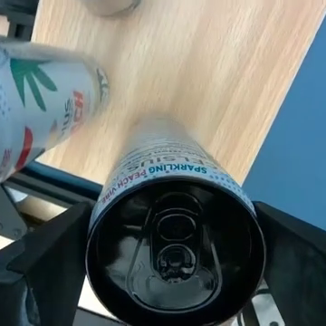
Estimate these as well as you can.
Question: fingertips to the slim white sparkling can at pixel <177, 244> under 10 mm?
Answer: No.

